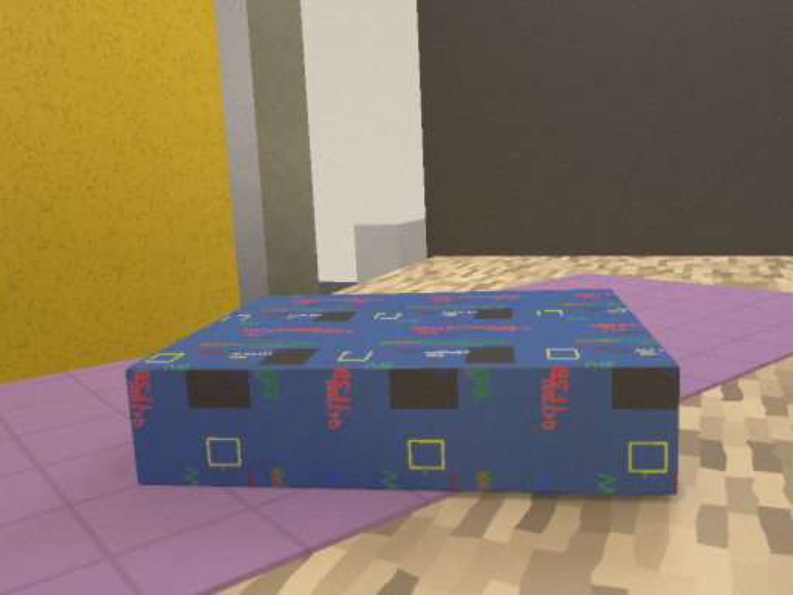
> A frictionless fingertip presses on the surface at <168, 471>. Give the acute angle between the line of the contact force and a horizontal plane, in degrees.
0
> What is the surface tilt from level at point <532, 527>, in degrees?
0
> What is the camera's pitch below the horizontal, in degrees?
10
